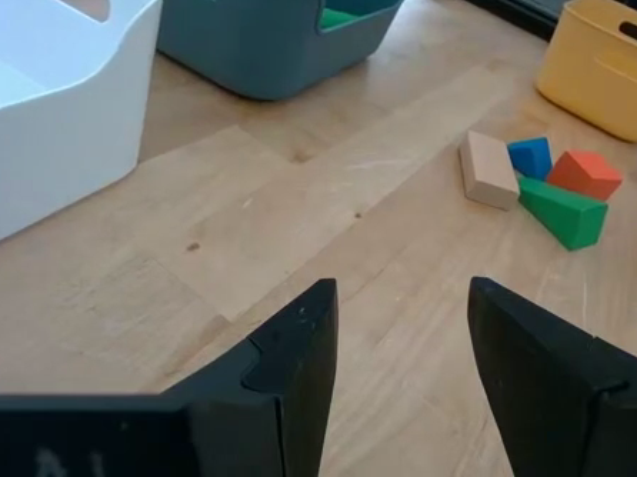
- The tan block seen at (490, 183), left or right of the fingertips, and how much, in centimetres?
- 6.8 cm to the right
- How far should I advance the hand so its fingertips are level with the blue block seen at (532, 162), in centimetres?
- 21.6 cm
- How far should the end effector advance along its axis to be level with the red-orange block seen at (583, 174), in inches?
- 7.4 in
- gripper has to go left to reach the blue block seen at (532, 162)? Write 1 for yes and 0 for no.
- 0
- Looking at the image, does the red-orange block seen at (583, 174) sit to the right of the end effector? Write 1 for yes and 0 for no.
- 1
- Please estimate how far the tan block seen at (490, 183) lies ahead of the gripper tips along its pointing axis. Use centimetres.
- 16.8 cm
